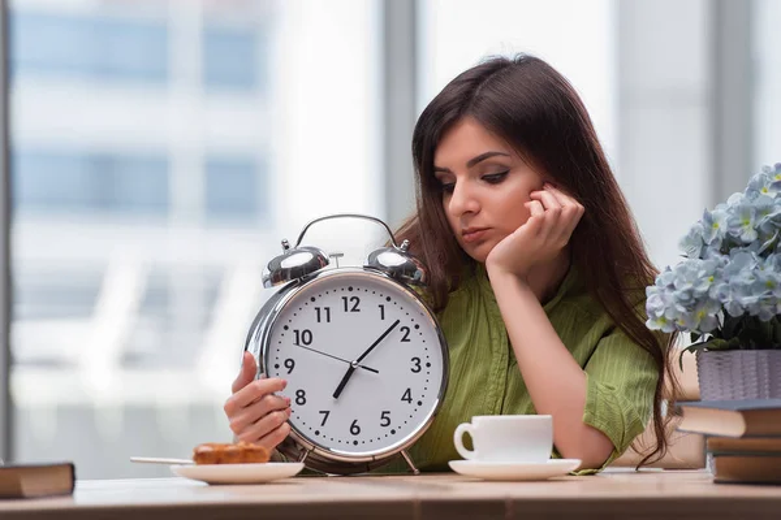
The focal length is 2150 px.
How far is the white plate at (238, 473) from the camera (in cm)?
237.8
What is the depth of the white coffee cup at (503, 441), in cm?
242.7
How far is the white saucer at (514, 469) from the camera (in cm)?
238.7
